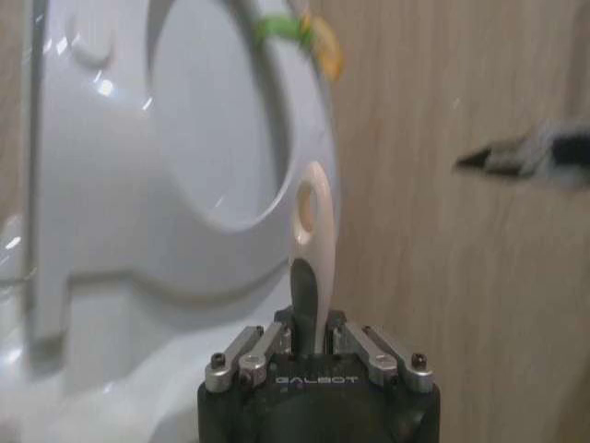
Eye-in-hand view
- the surface at x=30, y=114 z-depth (cm): 23.6
- closer to camera (the surface at x=562, y=323 vs the surface at x=442, y=328): surface at x=562, y=323
- the surface at x=531, y=394 or the surface at x=418, y=149 farther away: surface at x=418, y=149
- the surface at x=418, y=149 / the surface at x=562, y=323 distance (cm): 36.6
- the surface at x=442, y=328 → the surface at x=453, y=237 length (cm): 15.0
- camera depth of the surface at x=51, y=293 (cm): 26.3
- lens-to-surface at x=453, y=237 distance (cm): 64.6
